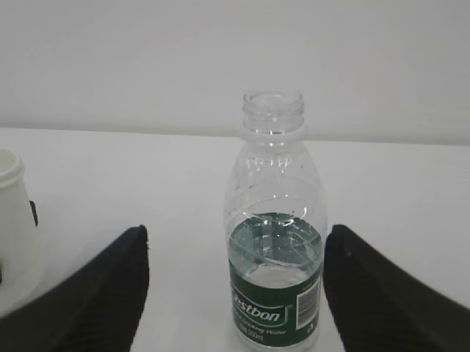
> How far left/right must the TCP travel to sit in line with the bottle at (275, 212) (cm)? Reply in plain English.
Close to 2.2 cm right.
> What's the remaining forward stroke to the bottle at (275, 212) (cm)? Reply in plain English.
Roughly 5.7 cm.
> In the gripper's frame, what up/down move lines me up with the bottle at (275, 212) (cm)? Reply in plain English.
Shift 2.6 cm down.
